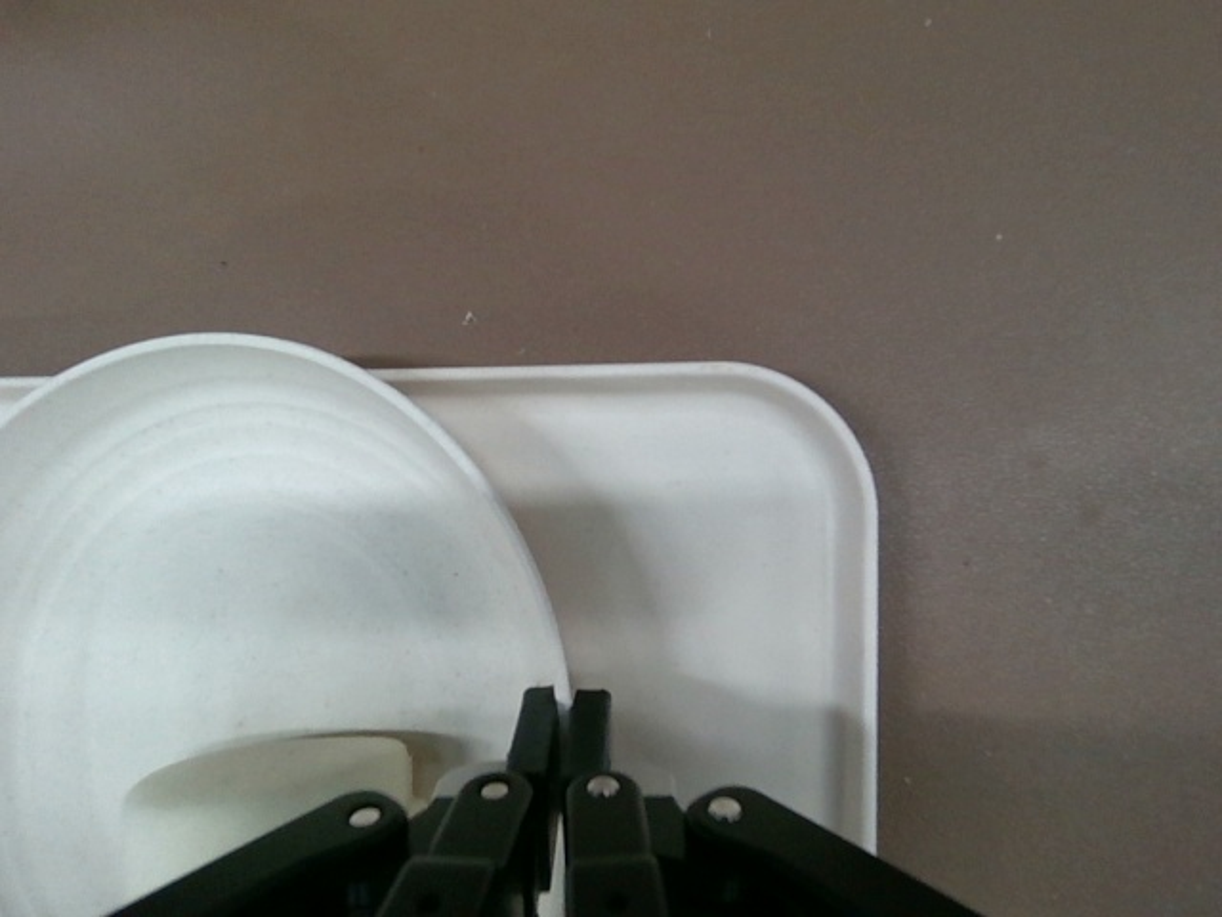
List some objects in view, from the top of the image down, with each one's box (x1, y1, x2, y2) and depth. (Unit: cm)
white plate: [0, 334, 567, 917]; 18.0 cm
white rectangular tray: [376, 363, 876, 848]; 17.5 cm

